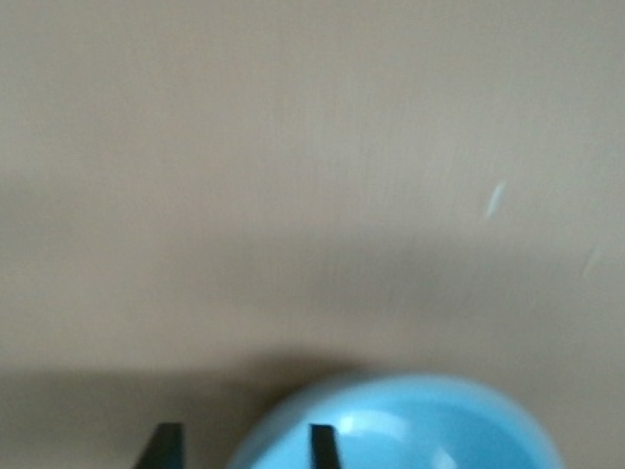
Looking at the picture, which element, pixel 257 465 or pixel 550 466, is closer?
pixel 257 465

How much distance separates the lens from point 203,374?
19.9 cm

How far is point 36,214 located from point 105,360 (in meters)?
0.06

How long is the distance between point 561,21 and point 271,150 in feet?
0.41

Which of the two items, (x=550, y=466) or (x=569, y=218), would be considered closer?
(x=550, y=466)

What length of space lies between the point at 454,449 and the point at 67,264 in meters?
0.16

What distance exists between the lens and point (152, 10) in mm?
183

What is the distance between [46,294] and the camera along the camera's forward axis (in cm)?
18.2

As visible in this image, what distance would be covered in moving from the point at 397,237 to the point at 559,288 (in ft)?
0.26

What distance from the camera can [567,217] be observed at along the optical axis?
9.22 inches

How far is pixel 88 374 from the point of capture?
0.616 ft

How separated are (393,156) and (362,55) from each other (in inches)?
1.50

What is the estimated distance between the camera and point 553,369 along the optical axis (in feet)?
0.79

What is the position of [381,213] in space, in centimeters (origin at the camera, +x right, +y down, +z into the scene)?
(2.6, -0.8, 21.2)

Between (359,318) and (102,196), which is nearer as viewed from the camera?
(102,196)

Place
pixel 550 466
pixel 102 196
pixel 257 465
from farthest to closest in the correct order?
pixel 550 466, pixel 102 196, pixel 257 465

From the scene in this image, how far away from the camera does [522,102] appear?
0.22 metres

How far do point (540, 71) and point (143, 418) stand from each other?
7.95 inches

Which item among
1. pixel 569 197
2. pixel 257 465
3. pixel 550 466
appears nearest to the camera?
pixel 257 465

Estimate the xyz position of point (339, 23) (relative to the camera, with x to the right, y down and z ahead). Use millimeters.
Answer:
(9, -75, 200)

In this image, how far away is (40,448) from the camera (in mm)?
186

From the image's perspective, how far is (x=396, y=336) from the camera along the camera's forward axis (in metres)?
0.22

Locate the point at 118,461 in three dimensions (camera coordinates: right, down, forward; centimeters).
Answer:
(-7.2, 8.4, 19.4)
